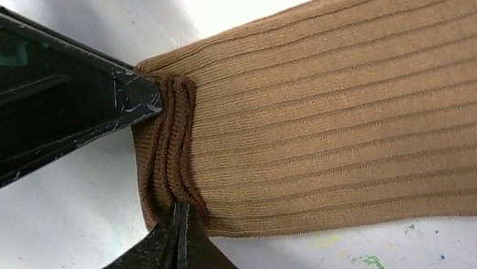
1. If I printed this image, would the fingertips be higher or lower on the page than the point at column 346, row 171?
The fingertips are lower in the image.
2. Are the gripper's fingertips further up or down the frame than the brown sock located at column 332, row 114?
The gripper's fingertips are further down in the frame.
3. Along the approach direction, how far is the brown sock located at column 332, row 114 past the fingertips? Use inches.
0.5 inches ahead.
